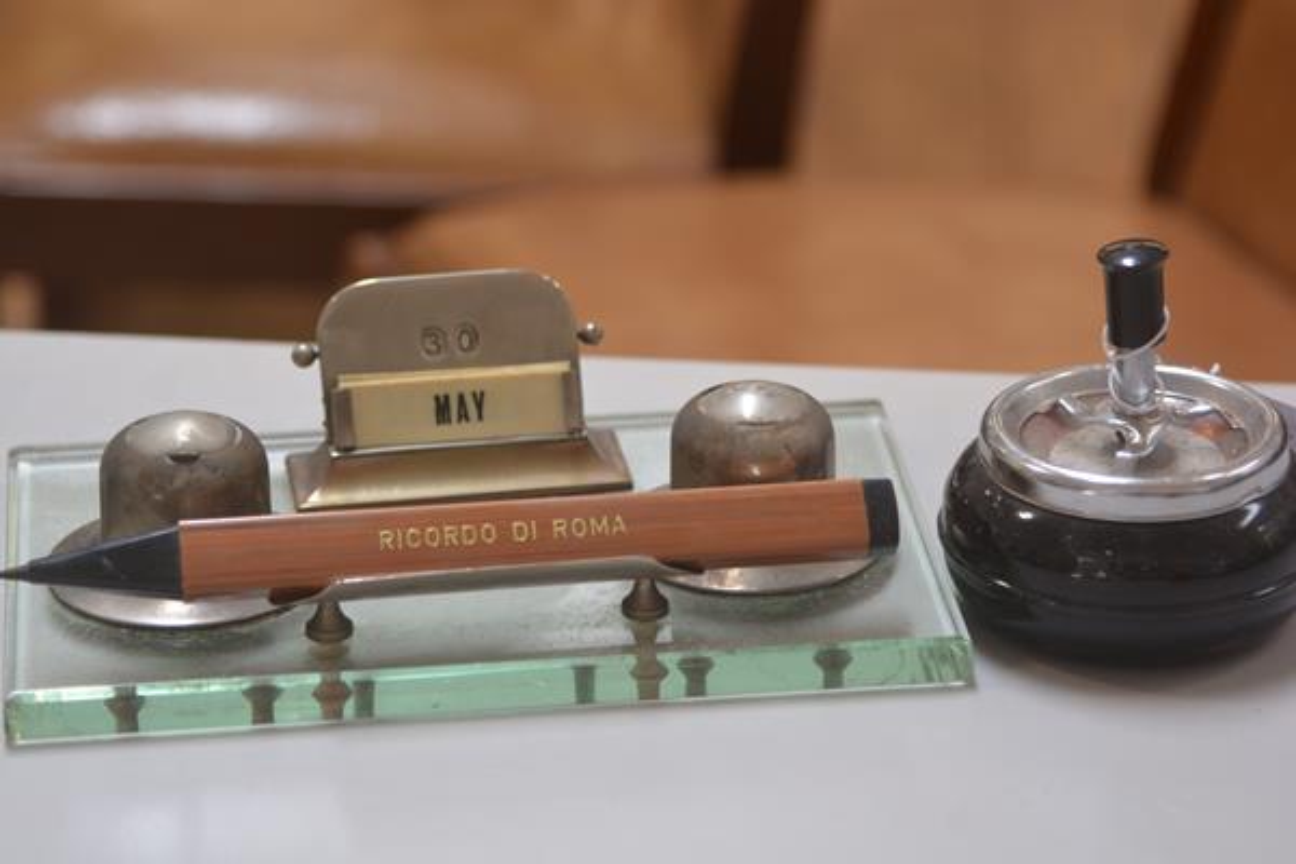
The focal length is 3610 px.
Q1. Range to the brass calendar holder at x=452, y=396, in mm? Roughly is fine.
A1. 1110

